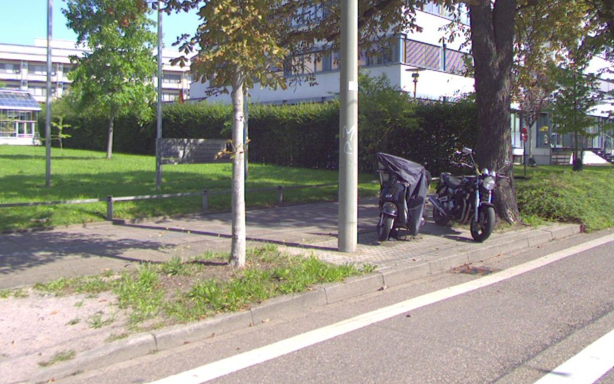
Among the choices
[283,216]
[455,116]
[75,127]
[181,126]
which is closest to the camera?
[283,216]

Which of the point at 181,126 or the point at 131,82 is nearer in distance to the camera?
the point at 131,82

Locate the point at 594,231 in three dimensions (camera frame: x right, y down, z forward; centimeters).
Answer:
(528, 68, 1068)

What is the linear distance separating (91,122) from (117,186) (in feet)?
99.2

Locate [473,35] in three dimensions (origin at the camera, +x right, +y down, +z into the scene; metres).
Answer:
(3.13, -2.87, 10.47)

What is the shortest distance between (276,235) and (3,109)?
184 ft

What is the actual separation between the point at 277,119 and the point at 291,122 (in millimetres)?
1077

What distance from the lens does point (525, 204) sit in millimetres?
12076

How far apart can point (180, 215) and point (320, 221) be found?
2.68m

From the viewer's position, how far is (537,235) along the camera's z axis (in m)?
9.58

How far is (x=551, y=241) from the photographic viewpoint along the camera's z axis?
375 inches

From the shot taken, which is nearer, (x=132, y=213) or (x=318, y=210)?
(x=132, y=213)

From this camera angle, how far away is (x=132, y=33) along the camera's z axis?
25681 mm

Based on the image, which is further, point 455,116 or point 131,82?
point 131,82

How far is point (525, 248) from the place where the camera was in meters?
8.96

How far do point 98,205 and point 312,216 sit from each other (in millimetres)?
4151

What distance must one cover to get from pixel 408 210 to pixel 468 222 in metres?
1.40

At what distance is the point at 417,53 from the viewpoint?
30.2m

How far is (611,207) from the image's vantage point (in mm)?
12418

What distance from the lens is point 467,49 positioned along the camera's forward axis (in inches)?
503

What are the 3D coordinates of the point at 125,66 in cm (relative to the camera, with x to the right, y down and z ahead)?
(-879, -580, 2525)

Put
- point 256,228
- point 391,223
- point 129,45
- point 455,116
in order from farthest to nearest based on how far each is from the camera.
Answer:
point 129,45 → point 455,116 → point 256,228 → point 391,223

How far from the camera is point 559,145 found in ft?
132
